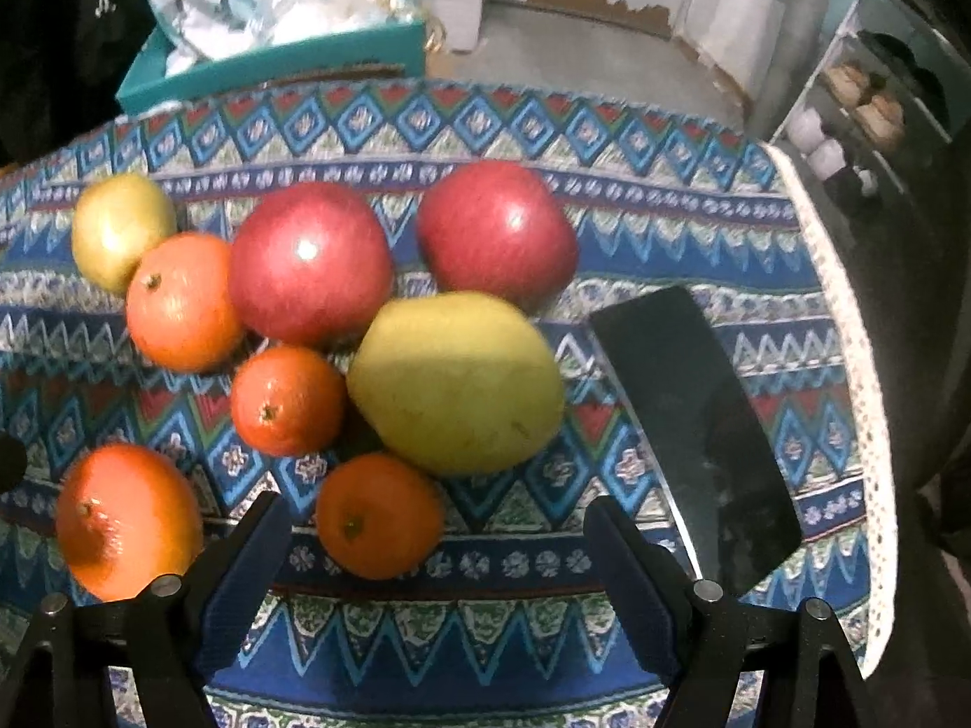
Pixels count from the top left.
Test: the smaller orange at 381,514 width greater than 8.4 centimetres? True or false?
false
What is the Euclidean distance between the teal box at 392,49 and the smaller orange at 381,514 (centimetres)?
Around 44.2 centimetres, point to point.
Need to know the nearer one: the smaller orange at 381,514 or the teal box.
Closer: the smaller orange
